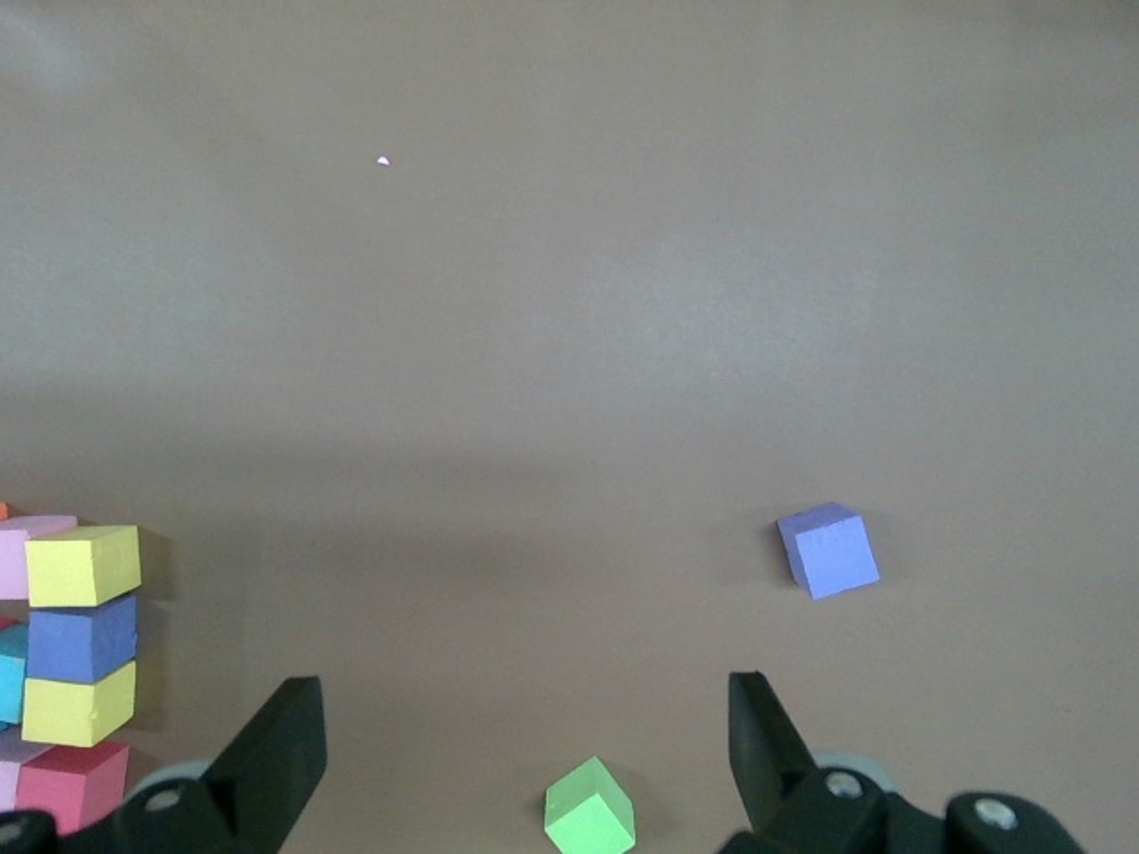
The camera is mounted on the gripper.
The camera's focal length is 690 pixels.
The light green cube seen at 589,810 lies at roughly 609 millimetres from the camera.
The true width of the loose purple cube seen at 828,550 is 68 millimetres.
